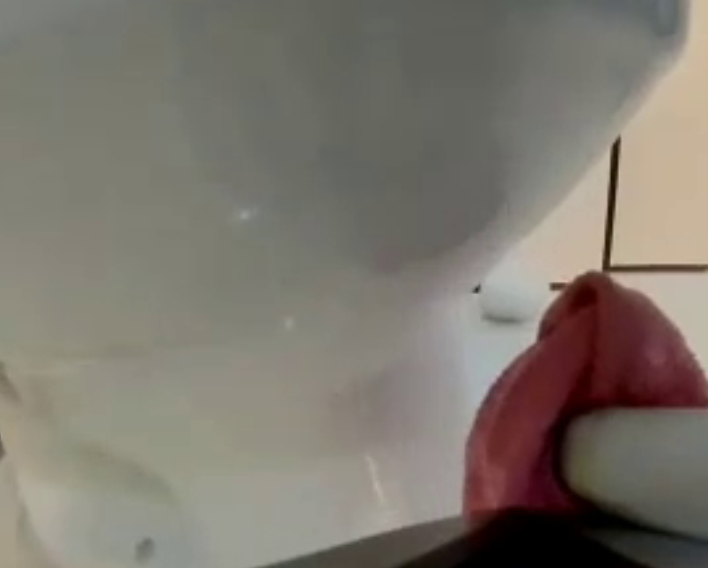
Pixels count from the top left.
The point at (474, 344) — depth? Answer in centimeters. 49 centimeters.
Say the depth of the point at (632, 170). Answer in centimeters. 48 centimeters.
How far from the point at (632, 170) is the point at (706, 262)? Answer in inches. 9 inches.
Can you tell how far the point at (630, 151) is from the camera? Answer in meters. 0.47 meters.
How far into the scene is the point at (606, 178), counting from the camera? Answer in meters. 0.49 meters.
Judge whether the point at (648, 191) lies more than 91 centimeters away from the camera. No.
